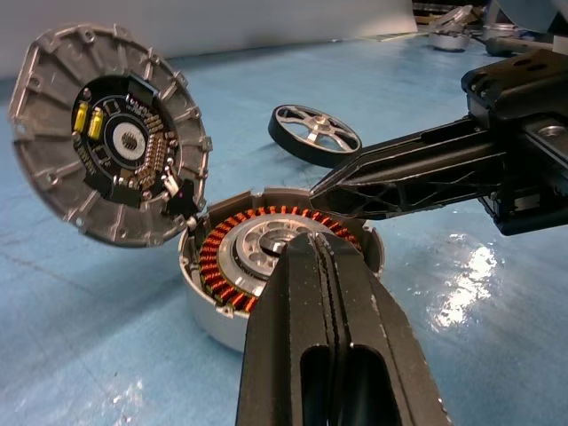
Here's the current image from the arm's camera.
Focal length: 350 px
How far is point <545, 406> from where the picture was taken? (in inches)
Around 5.4 in.
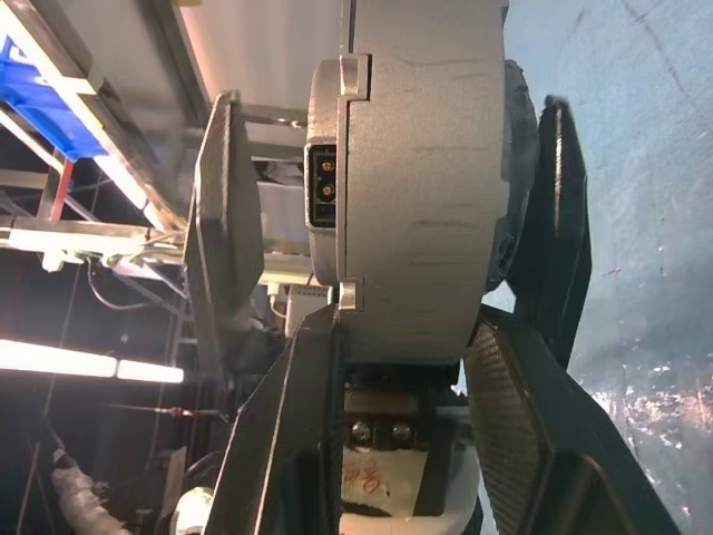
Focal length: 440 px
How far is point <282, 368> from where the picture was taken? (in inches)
Around 2.8 in.
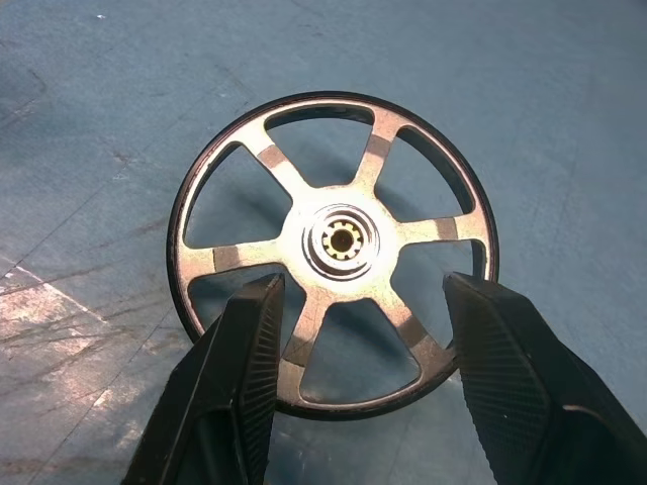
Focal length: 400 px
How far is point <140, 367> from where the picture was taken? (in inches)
Around 4.2 in.
